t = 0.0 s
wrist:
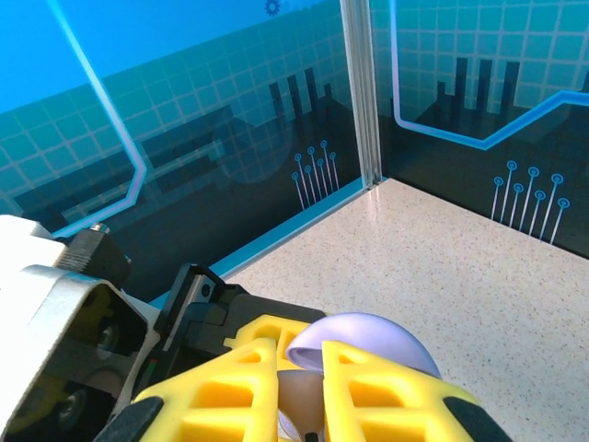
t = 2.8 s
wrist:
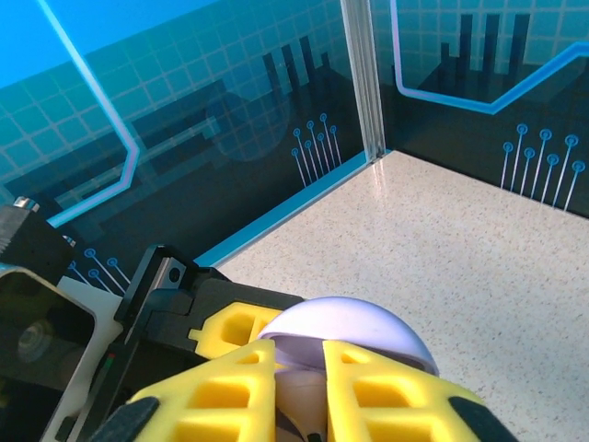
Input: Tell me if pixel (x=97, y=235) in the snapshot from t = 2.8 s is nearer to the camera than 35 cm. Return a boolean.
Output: false
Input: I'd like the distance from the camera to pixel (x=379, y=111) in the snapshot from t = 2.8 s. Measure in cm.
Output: 83.8
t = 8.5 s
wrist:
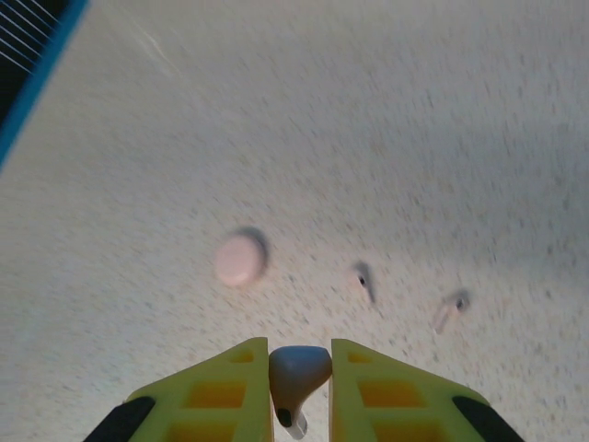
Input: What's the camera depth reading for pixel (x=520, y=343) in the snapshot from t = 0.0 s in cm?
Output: 50.1
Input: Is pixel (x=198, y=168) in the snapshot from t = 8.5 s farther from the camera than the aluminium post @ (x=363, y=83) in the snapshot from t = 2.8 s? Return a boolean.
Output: false
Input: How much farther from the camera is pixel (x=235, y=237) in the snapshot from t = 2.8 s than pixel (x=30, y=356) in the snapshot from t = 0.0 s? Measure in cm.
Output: 70.5
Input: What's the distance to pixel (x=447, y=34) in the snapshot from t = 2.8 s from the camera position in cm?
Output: 60.4
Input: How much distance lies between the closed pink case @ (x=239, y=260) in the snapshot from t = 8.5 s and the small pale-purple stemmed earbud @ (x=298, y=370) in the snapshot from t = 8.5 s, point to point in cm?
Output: 23.7
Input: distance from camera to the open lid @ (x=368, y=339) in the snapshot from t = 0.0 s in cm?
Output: 10.5
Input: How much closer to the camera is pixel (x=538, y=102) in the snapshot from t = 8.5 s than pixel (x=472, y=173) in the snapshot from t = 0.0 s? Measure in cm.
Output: 41.3
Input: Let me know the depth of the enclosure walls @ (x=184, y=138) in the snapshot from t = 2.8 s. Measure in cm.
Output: 64.5
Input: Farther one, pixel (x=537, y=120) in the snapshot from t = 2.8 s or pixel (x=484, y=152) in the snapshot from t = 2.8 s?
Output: pixel (x=484, y=152) in the snapshot from t = 2.8 s
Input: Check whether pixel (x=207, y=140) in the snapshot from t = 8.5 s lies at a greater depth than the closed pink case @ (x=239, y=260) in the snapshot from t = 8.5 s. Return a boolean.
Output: true
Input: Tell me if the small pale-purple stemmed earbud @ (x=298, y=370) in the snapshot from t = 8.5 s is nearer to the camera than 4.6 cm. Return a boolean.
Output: false
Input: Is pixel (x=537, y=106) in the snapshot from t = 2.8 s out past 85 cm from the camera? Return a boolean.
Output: false
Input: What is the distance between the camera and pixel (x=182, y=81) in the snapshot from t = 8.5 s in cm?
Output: 45.7
